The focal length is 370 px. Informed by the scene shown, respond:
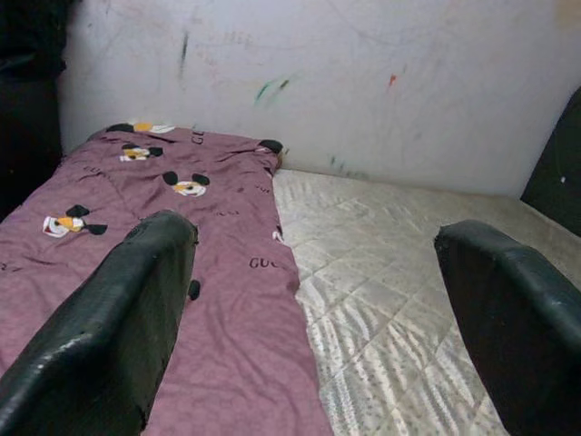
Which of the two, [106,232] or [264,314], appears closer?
[264,314]

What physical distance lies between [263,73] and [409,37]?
0.50 meters

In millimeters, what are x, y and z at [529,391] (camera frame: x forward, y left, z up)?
(67, -43, -32)

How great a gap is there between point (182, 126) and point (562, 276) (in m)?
1.32

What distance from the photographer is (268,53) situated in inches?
48.04

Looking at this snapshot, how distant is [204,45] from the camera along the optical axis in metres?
1.19

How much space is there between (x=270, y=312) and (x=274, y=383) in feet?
0.49

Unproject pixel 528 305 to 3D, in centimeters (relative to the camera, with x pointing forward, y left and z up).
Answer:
(6.7, -4.3, -1.7)

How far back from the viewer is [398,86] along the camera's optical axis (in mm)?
1314

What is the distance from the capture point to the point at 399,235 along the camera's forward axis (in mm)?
1060

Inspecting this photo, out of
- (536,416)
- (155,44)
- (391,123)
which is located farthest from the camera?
(391,123)

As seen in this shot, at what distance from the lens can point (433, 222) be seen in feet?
3.90

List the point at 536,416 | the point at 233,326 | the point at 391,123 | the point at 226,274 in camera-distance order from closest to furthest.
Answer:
the point at 536,416
the point at 233,326
the point at 226,274
the point at 391,123

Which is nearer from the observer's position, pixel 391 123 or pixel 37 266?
pixel 37 266

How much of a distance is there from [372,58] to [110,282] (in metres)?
1.35

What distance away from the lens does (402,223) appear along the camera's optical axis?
113.5 cm

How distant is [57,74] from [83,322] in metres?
1.19

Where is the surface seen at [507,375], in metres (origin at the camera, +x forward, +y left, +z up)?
(0.074, -0.043, -0.032)

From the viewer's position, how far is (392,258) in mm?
936

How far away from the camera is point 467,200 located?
1.44 m

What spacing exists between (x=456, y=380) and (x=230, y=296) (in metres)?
0.41

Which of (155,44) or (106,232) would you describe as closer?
(106,232)

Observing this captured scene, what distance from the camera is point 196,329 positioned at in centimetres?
58.9
